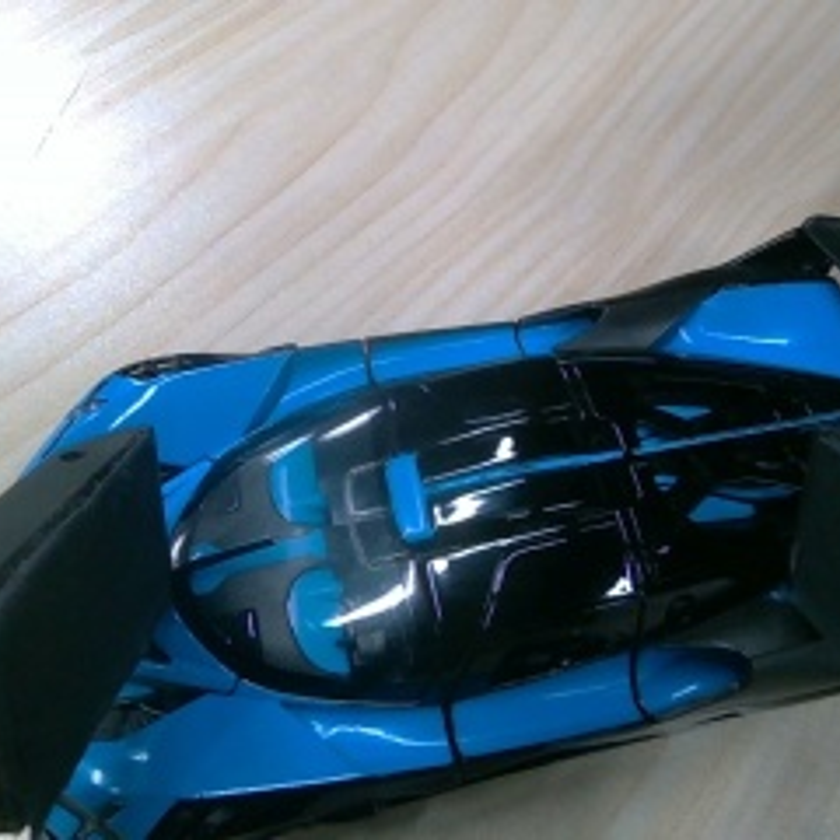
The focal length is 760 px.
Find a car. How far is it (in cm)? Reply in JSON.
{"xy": [481, 516], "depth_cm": 9.3}
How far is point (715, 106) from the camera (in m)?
0.185
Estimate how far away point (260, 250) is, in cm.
15.7
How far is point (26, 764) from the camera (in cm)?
6.3
